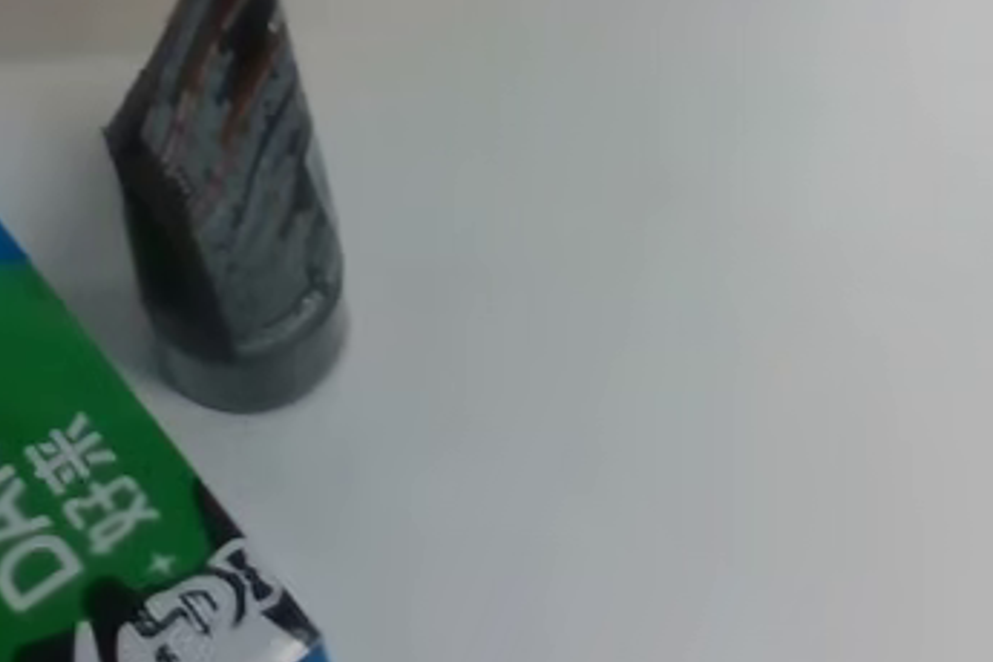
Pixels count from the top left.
Question: To spot the tube near the end of an edge-to-edge sweep of the photo, should the sweep begin at the right or left edge?
Options: left | right
Answer: right

Question: When adding a border on one side to centre the tube, which side gets the border, left or right?
Options: right | left
Answer: left

